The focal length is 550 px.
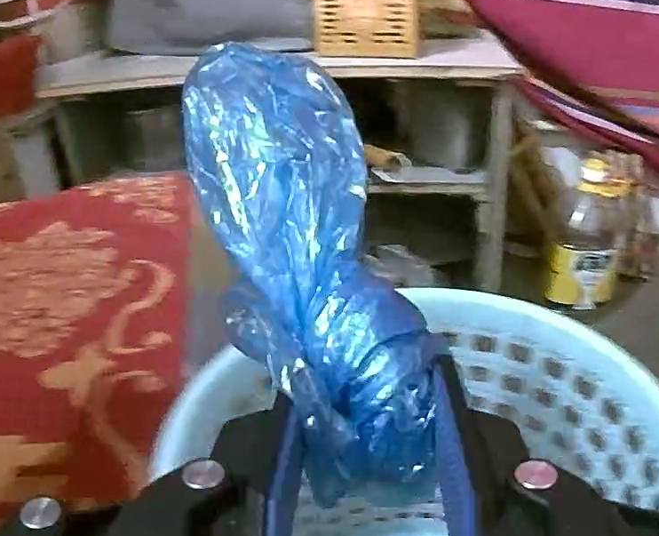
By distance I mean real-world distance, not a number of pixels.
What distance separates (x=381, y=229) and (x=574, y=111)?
0.512 meters

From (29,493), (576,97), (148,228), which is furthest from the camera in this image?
(576,97)

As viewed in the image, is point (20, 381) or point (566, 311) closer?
point (20, 381)

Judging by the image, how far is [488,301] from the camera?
1.056 ft

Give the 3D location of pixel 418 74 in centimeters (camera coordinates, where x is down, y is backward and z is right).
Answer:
(-26.4, -70.9, 12.1)

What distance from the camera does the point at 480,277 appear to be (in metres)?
0.942

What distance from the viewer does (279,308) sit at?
5.27 inches

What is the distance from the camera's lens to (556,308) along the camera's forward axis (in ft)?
3.472

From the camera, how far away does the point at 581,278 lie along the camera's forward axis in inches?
39.43

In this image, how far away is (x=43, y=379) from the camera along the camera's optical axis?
1.019ft

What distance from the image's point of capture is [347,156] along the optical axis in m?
0.145

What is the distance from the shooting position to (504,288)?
1132mm

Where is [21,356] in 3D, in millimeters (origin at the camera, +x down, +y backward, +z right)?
(63, -329, -211)

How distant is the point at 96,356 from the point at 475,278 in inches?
30.84

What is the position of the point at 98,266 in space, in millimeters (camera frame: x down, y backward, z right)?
(1, -420, -189)

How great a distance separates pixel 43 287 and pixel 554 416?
0.390m

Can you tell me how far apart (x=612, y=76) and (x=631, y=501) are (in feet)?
3.344

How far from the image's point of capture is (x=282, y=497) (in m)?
0.083

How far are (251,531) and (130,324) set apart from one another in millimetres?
304

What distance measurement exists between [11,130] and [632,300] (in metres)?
1.283

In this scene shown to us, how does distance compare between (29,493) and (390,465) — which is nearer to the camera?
(390,465)

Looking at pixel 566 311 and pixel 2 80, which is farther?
pixel 566 311

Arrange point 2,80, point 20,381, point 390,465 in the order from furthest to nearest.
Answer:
point 2,80 > point 20,381 > point 390,465
